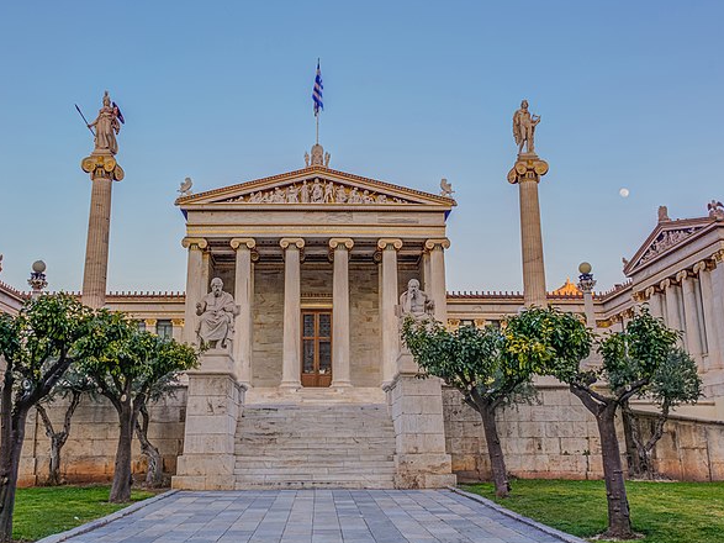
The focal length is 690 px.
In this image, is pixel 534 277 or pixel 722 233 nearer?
pixel 534 277

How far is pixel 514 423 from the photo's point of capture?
20.2 meters

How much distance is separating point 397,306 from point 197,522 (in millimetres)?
9799

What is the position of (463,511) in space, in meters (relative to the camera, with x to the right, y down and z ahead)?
(1.84, 4.39, 12.65)

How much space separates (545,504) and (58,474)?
43.8 feet

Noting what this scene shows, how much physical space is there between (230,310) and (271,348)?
20.1m

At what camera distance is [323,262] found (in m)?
40.1

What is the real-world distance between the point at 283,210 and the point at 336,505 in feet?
81.1

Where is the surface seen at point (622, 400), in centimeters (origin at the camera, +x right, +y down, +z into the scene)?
(409, 203, 1097)

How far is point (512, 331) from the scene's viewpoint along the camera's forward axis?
11946 millimetres

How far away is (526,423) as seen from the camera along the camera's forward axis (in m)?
20.2

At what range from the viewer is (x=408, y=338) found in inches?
720

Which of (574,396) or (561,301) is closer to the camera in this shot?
(574,396)

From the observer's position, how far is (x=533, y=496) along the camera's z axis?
1481cm

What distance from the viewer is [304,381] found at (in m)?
38.4

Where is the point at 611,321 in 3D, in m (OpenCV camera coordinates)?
(19.60, 3.94, 54.95)

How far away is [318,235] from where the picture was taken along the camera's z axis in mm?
36307

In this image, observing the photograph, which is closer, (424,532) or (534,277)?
(424,532)

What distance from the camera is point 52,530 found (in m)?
10.4

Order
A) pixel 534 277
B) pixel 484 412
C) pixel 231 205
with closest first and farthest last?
pixel 484 412 → pixel 534 277 → pixel 231 205

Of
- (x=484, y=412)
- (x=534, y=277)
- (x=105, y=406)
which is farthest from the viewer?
(x=534, y=277)

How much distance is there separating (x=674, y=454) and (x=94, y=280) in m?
21.1

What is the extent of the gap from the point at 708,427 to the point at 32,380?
19.2 meters
